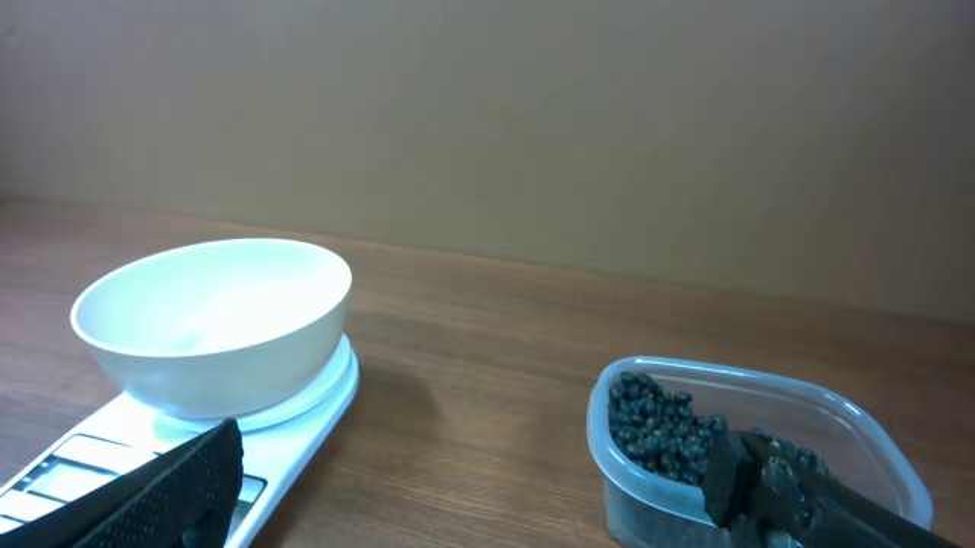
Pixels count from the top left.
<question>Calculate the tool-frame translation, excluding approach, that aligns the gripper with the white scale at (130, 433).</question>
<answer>Left 22.6 centimetres, then down 15.2 centimetres</answer>
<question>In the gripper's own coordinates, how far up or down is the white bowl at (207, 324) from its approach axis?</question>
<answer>Down 12.8 centimetres</answer>
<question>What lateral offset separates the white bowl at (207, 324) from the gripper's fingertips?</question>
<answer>Left 21.9 centimetres</answer>
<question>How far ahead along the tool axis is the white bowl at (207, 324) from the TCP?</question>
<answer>26.3 centimetres</answer>
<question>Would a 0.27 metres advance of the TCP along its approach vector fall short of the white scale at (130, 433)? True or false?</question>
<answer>False</answer>
